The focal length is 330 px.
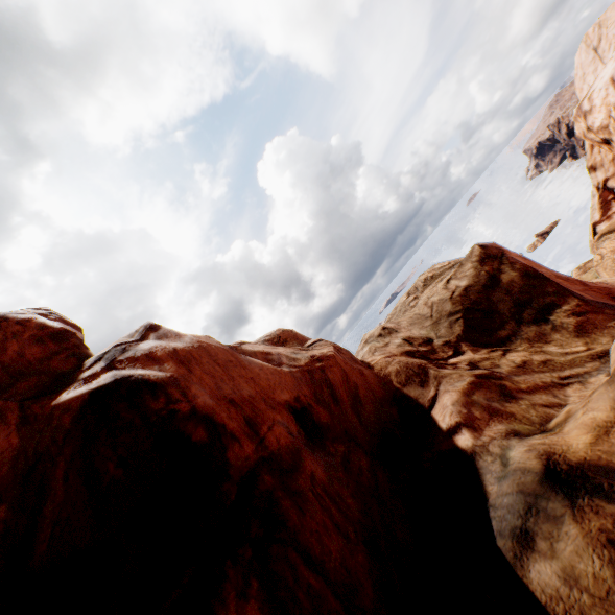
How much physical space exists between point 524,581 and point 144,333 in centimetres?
699

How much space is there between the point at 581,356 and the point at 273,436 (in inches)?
297

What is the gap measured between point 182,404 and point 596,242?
35.9 metres

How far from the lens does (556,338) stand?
29.3 feet

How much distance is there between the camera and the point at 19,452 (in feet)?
12.5

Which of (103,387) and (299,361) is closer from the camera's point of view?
(103,387)

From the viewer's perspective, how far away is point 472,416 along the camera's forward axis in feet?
21.1

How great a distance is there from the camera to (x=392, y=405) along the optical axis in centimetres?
834

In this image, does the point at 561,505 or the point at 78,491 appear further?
the point at 561,505

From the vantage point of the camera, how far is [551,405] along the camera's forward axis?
6.42 m

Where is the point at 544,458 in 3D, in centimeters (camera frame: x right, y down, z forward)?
(333, 212, 461)

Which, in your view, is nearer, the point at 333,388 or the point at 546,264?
the point at 333,388

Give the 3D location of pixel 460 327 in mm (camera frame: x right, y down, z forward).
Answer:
(5108, 657, 10978)

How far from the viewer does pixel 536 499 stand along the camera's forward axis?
4.12 meters

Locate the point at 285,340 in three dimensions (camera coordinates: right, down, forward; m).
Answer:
(-0.82, 1.27, 12.76)

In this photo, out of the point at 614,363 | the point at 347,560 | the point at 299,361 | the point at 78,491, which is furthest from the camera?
the point at 299,361

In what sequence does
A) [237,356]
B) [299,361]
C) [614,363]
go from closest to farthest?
[614,363] → [237,356] → [299,361]

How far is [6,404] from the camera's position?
4.01 metres

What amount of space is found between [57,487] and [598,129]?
1592 inches

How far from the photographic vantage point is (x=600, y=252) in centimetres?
2365

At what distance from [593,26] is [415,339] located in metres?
70.9

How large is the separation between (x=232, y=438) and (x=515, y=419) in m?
5.20

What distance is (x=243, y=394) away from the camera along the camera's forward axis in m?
5.88
